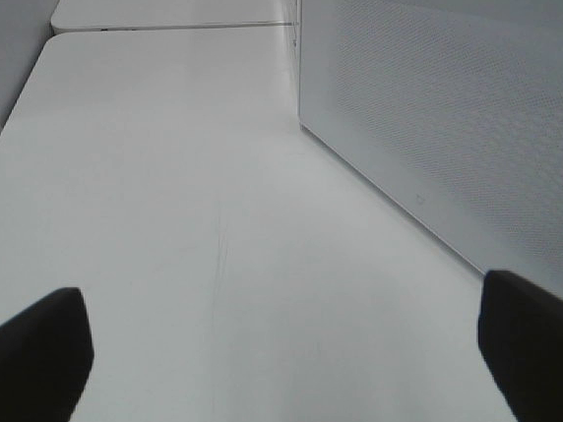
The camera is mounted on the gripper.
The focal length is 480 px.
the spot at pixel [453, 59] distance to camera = 35 cm
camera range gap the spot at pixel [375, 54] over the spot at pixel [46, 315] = 31 cm
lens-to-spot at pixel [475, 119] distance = 36 cm
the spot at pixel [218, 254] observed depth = 46 cm
